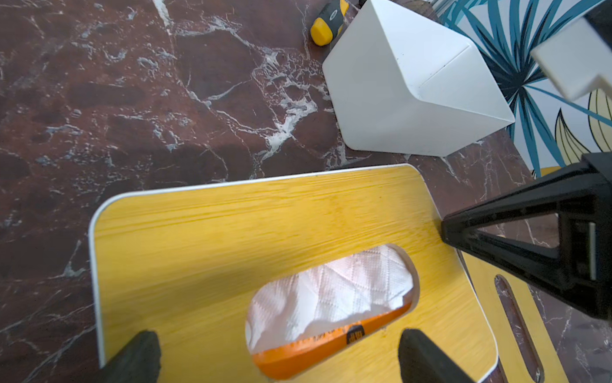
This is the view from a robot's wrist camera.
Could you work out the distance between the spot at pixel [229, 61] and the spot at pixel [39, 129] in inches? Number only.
6.9

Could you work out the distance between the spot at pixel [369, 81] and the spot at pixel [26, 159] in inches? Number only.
11.5

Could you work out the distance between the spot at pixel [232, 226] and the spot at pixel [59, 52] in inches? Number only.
8.0

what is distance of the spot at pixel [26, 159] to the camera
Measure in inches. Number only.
6.6

